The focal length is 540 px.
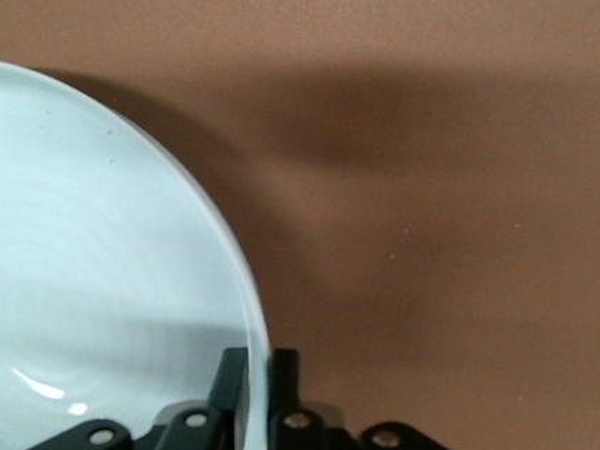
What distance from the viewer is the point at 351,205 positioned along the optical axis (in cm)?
18.0

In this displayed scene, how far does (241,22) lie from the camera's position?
0.532 ft

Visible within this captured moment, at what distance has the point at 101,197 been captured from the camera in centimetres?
17.2

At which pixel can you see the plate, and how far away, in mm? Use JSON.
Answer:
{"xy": [17, 270], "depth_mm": 189}

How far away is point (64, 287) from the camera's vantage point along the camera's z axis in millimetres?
187

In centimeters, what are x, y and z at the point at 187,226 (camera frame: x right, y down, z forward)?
(-3.5, 0.0, 16.8)

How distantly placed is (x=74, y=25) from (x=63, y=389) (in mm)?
130

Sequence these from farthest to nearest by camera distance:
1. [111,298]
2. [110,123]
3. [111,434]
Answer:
[111,298], [110,123], [111,434]

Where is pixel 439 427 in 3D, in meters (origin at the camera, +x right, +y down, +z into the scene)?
(0.053, 0.076, 0.208)

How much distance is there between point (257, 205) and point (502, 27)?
0.095 metres

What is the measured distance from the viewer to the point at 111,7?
164mm

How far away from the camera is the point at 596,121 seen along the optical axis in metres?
0.163

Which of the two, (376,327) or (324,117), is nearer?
(324,117)

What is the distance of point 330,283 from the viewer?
0.191m

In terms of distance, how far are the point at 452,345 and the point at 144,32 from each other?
0.492 ft

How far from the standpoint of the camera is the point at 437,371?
20.0 centimetres

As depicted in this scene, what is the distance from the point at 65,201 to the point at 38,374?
0.236ft

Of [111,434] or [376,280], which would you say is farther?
[376,280]
